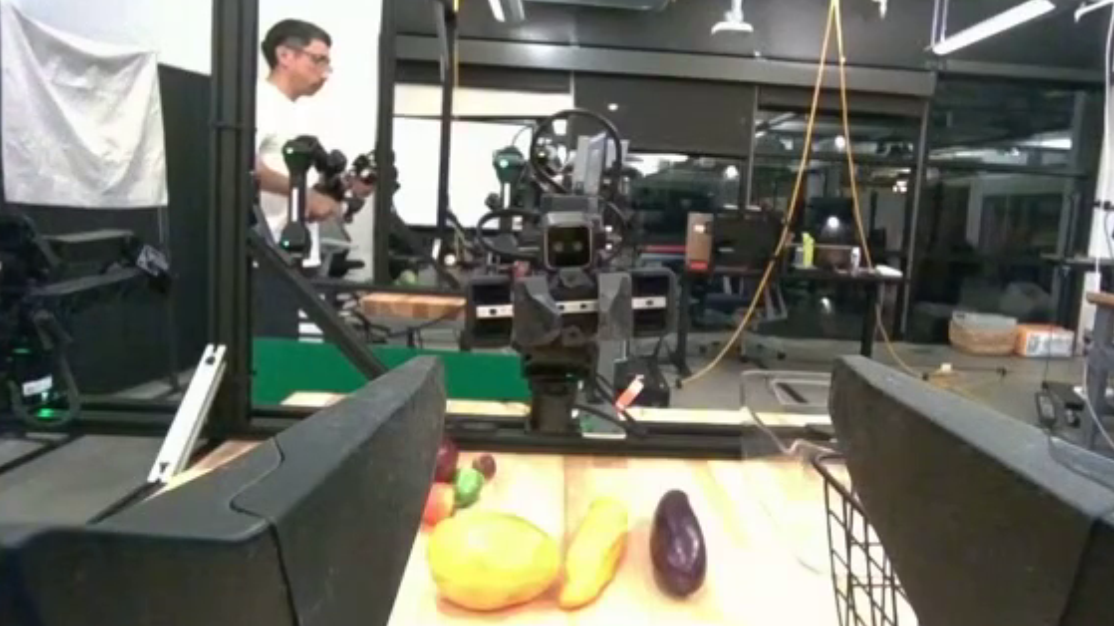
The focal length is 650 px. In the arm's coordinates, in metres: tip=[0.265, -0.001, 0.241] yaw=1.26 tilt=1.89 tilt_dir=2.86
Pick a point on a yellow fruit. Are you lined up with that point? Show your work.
Yellow fruit: pixel (491, 553)
Where the gripper would land if lowered vertically: below the image
Error right in the image ≈ -0.064 m
Error up in the image ≈ 0.322 m
Image right, in the arm's axes = (cos(yaw), sin(yaw)) = (cos(1.26), sin(1.26)) = (0.306, 0.952)
Image up, in the arm's axes = (-sin(yaw), cos(yaw)) = (-0.952, 0.306)
Move = error right × image right + error up × image up = -0.064 × (0.306, 0.952) + 0.322 × (-0.952, 0.306) = (-0.326, 0.038) m
Goal = tip + move = (0.265, -0.001) + (-0.326, 0.038) = (-0.061, 0.037) m
Length of the move = √((-0.326)² + 0.038²) = 0.328 m
Lined up (within 0.02 m)? 0.328 ≥ 0.02, so no
